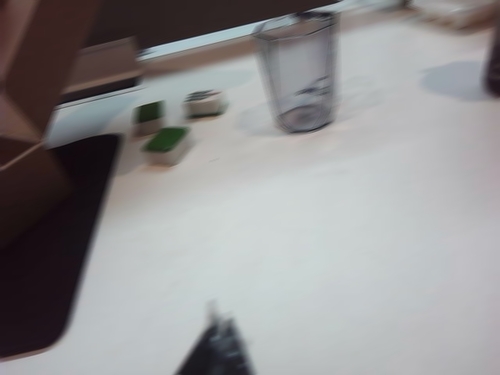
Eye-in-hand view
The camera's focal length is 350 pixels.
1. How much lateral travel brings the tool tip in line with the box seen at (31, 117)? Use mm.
Just about 194 millimeters left.
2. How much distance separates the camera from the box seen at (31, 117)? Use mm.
It's 318 millimeters away.
